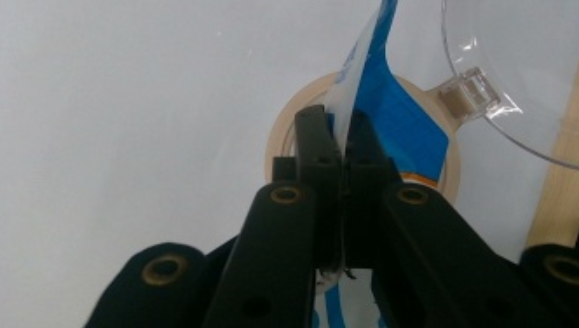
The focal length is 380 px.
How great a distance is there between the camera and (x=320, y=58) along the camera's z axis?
0.247m

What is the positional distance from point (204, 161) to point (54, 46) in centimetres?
12.4

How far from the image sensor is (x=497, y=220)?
24.4cm

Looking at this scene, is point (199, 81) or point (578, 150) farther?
point (199, 81)

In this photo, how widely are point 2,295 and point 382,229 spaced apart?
0.263m

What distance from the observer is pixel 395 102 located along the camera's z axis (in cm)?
14.5

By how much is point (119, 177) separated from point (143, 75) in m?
0.067

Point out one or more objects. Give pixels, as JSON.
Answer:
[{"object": "clear round plastic lid", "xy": [536, 49]}]

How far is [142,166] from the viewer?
24.5 centimetres

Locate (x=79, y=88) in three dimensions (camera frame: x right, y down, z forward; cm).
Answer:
(-13.6, -4.9, 24.7)

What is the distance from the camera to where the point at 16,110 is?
0.246 meters

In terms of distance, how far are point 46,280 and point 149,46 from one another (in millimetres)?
160

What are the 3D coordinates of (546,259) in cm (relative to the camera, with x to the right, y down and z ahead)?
(4.5, 1.6, 6.4)

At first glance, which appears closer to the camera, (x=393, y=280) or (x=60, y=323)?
(x=393, y=280)

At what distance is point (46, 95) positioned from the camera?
24.7 centimetres

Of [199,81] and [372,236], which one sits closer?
[372,236]

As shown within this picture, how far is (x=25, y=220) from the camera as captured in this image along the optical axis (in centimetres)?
24.4

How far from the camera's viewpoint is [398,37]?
250 millimetres
